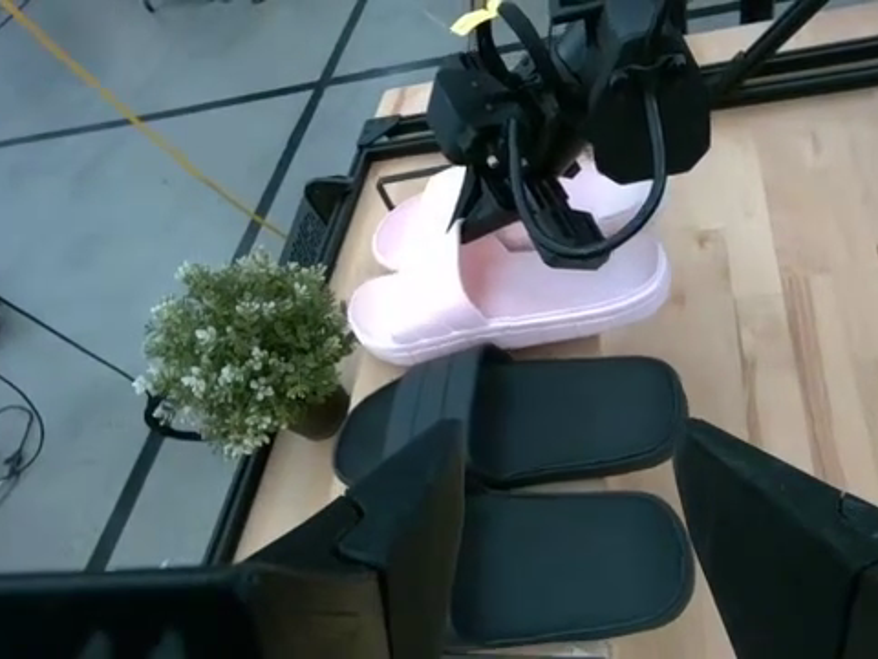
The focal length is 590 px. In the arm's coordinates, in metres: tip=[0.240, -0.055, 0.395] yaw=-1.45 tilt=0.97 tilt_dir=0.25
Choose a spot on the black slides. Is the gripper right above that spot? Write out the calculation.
Black slides: pixel (544, 473)
Going straight down, the gripper lands at: (631, 636)
Offset right in the image ≈ -0.042 m
Offset up in the image ≈ 0.092 m
Image right, in the arm's axes = (cos(yaw), sin(yaw)) = (cos(-1.45), sin(-1.45)) = (0.121, -0.993)
Image up, in the arm's axes = (-sin(yaw), cos(yaw)) = (0.993, 0.121)
Move = offset right · image right + offset up · image up = -0.042 · (0.121, -0.993) + 0.092 · (0.993, 0.121) = (0.086, 0.053) m
New position = tip + move = (0.240, -0.055) + (0.086, 0.053) = (0.326, -0.002) m
Distance to move = √(0.086² + 0.053²) = 0.101 m
Lined up (within 0.02 m)? 0.101 ≥ 0.02, so no
